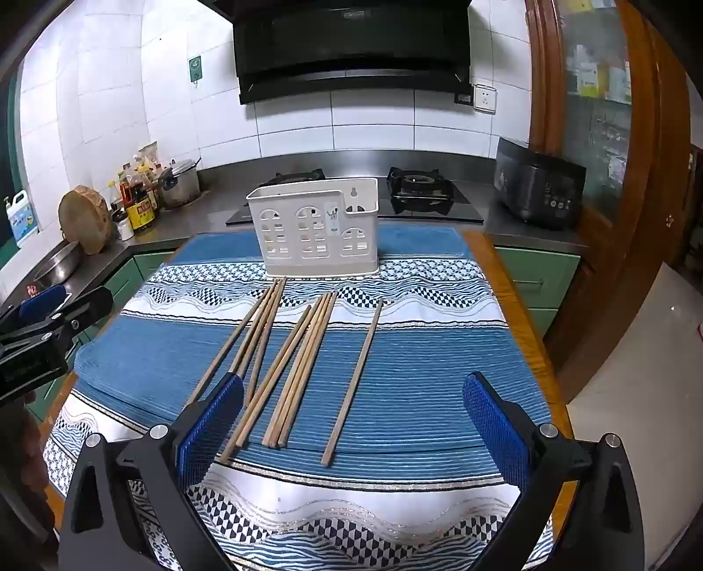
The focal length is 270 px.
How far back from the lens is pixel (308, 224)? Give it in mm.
377

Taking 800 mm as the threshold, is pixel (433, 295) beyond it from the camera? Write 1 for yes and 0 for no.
0

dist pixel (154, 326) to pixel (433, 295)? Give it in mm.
447

